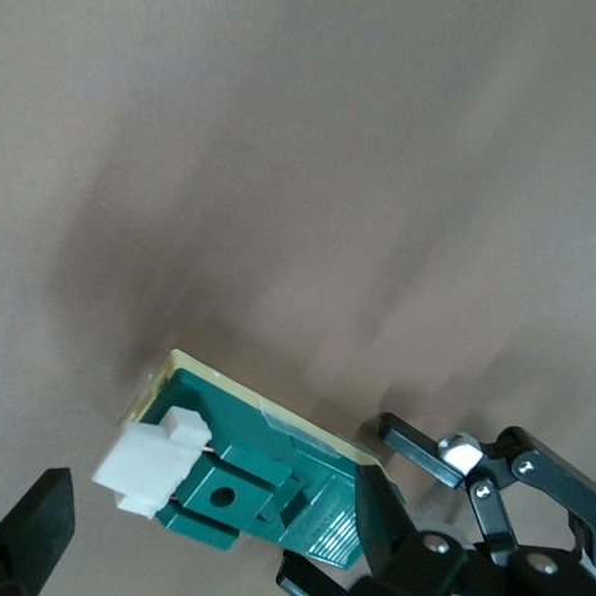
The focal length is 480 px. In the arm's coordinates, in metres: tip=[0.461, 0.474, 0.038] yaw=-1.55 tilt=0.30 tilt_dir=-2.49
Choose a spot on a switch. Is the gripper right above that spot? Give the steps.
Switch: at (262, 491)
Where the gripper would land: (214, 474)
Error right in the picture ~ 0.017 m
Error up in the picture ~ -0.008 m
Picture right, in the arm's axes = (cos(yaw), sin(yaw)) = (cos(-1.55), sin(-1.55)) = (0.021, -1.000)
Picture up, in the arm's axes = (-sin(yaw), cos(yaw)) = (1.000, 0.021)
Move = error right * picture right + error up * picture up = 0.017 * (0.021, -1.000) + (-0.008) * (1.000, 0.021) = (-0.008, -0.017) m
Goal = tip + move = (0.461, 0.474) + (-0.008, -0.017) = (0.453, 0.457) m
Distance to move = sqrt((-0.008)**2 + (-0.017)**2) = 0.019 m
Lined up (within 0.02 m)? 0.019 < 0.02, so yes
